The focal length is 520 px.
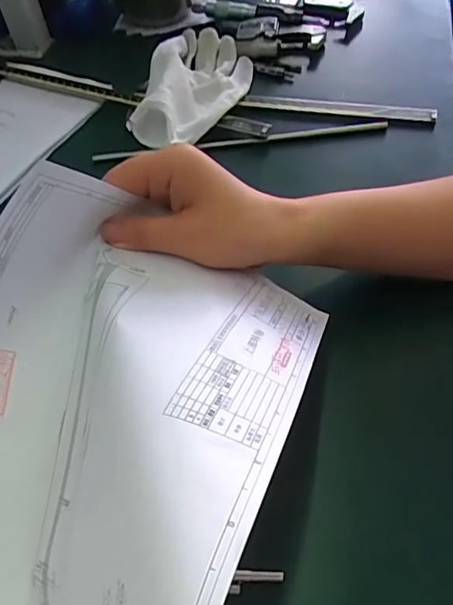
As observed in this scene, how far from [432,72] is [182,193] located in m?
0.335

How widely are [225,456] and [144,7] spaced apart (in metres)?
0.521

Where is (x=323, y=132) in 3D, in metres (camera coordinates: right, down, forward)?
(0.084, -0.148, 0.453)

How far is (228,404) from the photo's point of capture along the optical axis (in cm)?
21.3

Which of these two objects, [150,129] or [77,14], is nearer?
[150,129]

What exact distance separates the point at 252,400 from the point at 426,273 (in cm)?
18.0

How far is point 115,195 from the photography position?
27.9 cm

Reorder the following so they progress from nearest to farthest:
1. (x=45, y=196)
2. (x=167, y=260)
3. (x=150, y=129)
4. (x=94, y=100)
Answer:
(x=45, y=196)
(x=167, y=260)
(x=150, y=129)
(x=94, y=100)

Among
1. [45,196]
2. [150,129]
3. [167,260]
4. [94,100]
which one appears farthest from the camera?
[94,100]

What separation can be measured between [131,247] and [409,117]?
0.298 metres

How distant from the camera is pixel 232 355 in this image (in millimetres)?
238

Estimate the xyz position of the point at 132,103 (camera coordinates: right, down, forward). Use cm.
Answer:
(-8.8, -18.4, 48.3)

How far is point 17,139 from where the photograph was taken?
484 millimetres

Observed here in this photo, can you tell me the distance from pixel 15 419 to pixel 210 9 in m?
0.476

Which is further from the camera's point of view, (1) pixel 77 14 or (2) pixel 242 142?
(1) pixel 77 14

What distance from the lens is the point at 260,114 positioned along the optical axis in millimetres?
464

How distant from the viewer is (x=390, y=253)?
0.320 meters

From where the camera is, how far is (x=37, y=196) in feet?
0.821

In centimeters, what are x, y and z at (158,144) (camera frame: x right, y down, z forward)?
(-5.9, -13.7, 45.3)

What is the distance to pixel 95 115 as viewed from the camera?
0.489 m

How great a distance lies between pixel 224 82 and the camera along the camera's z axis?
18.78 inches

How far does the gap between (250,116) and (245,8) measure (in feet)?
0.512

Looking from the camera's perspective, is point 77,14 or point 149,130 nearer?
point 149,130
